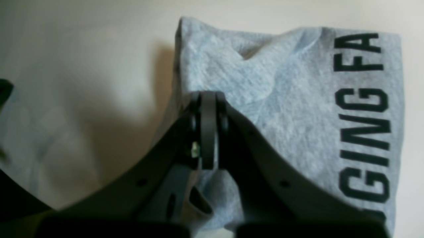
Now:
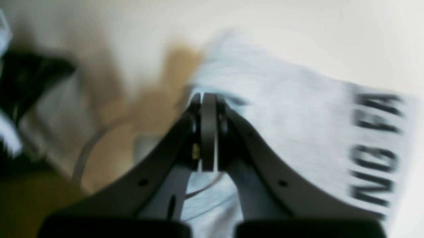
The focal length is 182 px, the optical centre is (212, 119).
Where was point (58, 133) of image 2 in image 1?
[17, 153]
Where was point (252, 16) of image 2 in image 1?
out of view
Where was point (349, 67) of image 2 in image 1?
[284, 17]
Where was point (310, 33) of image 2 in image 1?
out of view
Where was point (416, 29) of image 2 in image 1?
out of view
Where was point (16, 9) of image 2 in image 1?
out of view
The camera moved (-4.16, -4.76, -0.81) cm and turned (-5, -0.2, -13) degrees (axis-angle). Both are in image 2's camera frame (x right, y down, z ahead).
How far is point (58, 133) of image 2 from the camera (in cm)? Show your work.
Match in image 1: (17, 153)
Lens distortion: too large to triangulate
Depth by eye ≈ 21.8 cm
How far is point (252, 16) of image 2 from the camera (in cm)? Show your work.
Match in image 1: out of view, so can't triangulate
Depth by eye ≈ 19.5 cm
